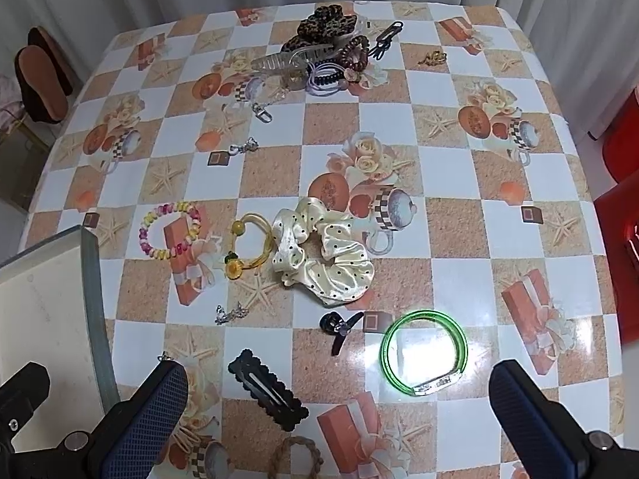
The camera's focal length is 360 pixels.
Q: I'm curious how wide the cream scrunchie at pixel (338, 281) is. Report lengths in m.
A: Somewhere near 0.100 m.
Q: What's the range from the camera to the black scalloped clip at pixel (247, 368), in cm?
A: The black scalloped clip at pixel (247, 368) sits about 30.3 cm away.
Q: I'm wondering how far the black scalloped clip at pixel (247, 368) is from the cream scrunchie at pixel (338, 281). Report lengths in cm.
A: roughly 11.2 cm
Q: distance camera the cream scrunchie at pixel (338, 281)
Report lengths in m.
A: The camera is 0.310 m from the cream scrunchie at pixel (338, 281).
